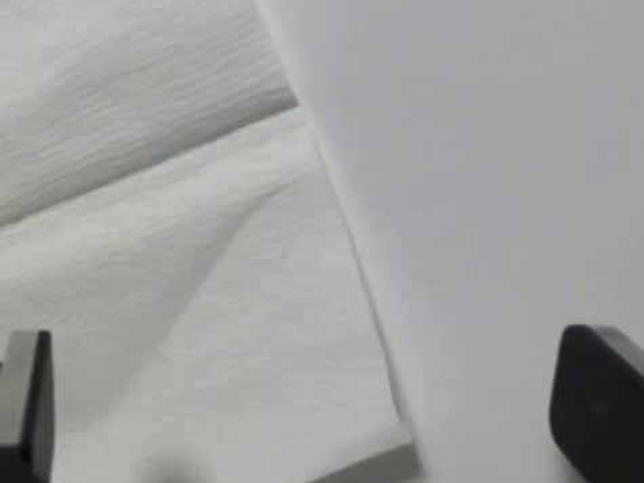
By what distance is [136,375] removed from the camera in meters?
0.204

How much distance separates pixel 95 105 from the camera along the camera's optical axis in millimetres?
186

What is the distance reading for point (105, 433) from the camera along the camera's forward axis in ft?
0.690

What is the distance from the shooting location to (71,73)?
18.5 cm

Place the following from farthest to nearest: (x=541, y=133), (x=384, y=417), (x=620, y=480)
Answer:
(x=384, y=417) → (x=541, y=133) → (x=620, y=480)

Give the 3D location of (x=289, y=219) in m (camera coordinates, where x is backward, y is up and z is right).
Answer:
(-0.186, 0.004, -0.007)

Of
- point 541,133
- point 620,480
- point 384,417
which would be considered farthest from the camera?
point 384,417

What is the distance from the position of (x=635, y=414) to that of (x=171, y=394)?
0.096m

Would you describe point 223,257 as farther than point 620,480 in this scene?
Yes

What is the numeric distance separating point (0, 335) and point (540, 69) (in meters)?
0.127

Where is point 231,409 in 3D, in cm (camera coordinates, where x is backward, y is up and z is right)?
(-20.1, -3.6, -2.0)

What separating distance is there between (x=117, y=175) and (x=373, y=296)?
5.7 cm

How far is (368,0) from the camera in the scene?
171mm

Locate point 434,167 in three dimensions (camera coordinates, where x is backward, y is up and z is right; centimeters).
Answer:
(-17.8, 1.3, 2.0)

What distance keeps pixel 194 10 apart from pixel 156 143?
28 millimetres

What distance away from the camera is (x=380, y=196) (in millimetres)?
181

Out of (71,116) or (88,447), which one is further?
(88,447)

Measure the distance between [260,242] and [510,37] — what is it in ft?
0.193

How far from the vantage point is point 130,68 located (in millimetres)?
182

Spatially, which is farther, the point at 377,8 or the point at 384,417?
the point at 384,417

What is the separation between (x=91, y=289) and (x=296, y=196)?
0.051 m

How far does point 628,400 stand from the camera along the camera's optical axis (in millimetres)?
147

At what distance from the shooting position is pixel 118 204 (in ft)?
0.630
